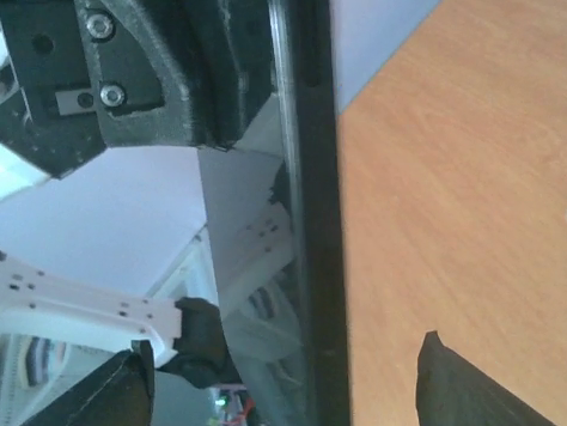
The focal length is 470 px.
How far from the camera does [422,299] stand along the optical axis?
49.4cm

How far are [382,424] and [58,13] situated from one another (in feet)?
1.484

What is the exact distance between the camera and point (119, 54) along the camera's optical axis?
0.143 metres

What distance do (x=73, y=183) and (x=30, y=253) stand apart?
15.4cm

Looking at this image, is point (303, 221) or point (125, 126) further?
point (125, 126)

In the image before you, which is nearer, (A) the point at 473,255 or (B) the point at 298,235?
(B) the point at 298,235

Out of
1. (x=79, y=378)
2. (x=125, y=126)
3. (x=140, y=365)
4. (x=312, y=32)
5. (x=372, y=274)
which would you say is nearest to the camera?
(x=312, y=32)

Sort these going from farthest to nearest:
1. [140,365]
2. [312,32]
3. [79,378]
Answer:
[79,378] > [140,365] > [312,32]

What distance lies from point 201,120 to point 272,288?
4.0 centimetres

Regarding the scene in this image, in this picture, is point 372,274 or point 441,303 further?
point 372,274

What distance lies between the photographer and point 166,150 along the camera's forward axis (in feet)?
2.460

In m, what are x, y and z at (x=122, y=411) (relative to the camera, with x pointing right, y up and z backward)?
(-0.027, -0.033, -0.078)

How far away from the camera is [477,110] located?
544mm

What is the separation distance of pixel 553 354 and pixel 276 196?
0.399 m

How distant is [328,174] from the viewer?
6.8cm

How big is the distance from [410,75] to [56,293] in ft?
1.693

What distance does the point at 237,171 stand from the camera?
10.8 cm

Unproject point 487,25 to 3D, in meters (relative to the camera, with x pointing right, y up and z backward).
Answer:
(0.257, 0.236, -0.586)

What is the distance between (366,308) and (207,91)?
1.544ft

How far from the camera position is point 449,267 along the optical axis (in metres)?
0.488

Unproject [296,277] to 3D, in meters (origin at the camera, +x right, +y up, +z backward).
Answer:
(0.002, -0.010, -0.076)

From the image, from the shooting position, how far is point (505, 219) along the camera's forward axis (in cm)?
46.6

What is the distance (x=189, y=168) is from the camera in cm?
78.3
